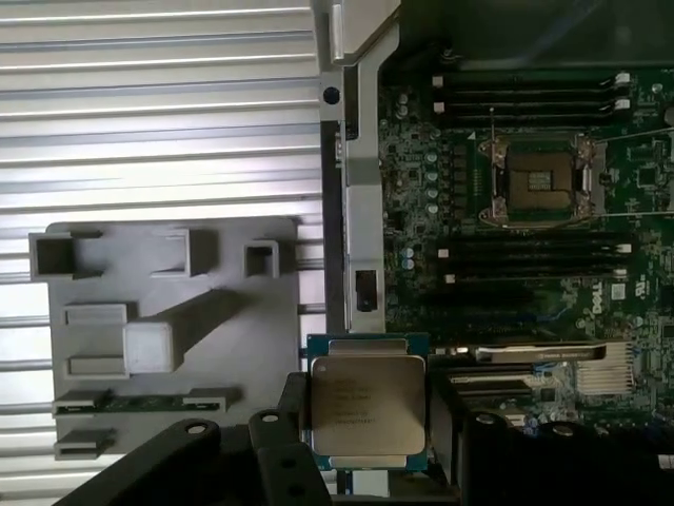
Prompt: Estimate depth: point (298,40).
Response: 348 millimetres

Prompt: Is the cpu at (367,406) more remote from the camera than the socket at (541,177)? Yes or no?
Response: no

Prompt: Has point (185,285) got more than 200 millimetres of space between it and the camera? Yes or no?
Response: yes

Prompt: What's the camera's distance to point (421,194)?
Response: 347 millimetres

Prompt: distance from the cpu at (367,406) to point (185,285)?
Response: 259 millimetres

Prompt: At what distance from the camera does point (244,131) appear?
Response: 353 millimetres

